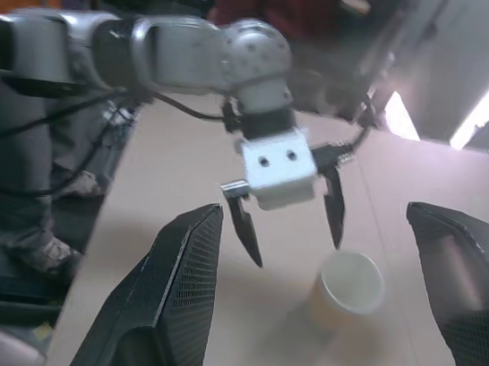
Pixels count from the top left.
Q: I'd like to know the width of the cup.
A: 9.1 centimetres
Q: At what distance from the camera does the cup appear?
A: 43.0 centimetres
